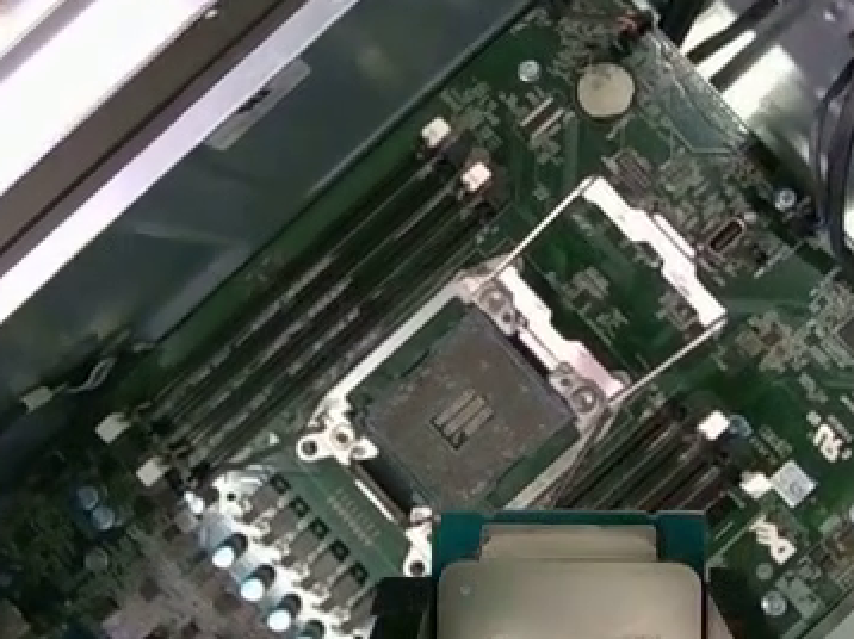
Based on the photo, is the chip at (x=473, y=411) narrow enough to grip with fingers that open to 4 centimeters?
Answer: No.
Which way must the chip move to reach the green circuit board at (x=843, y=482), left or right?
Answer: Right.
